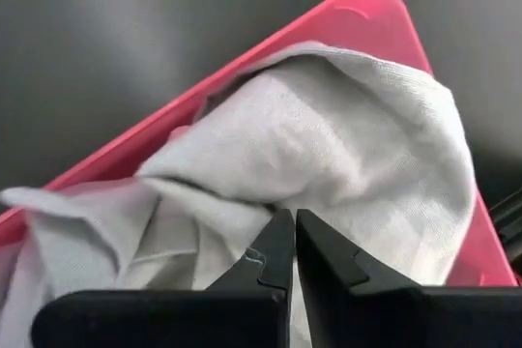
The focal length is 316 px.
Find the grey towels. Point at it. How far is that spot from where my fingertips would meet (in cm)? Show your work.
Where the fingertips would meet: at (300, 224), depth ≈ 10.9 cm
Grey towels: at (349, 144), depth ≈ 11.2 cm
Forward = object depth - fingertip depth = 11.2 - 10.9 = 0.3 cm
Right of the fingertips ≈ 1.8 cm
Down from the fingertips ≈ -2.8 cm
Distance = sqrt(forward^2 + right^2 + down^2) = sqrt(0.3^2 + 1.8^2 + (-2.8)^2) = 3.3 cm
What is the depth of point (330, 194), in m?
0.116
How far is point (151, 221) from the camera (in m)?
0.117
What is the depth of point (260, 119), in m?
0.101
